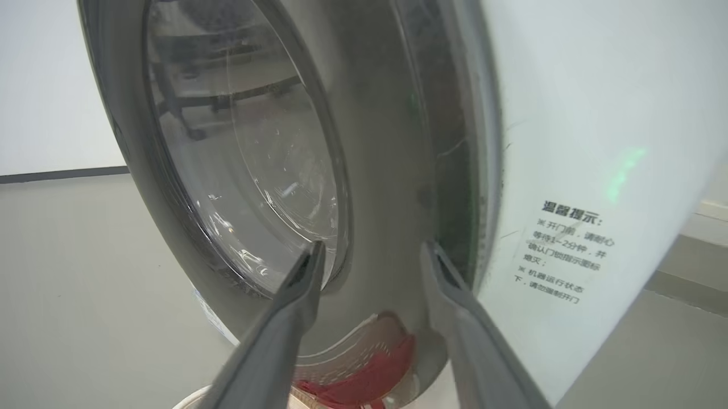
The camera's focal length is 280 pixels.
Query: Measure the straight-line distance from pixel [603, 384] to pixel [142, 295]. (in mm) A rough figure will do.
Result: ~1094 millimetres.
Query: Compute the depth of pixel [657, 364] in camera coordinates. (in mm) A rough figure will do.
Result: ~587 millimetres.
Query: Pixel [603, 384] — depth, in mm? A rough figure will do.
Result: ~548 millimetres.
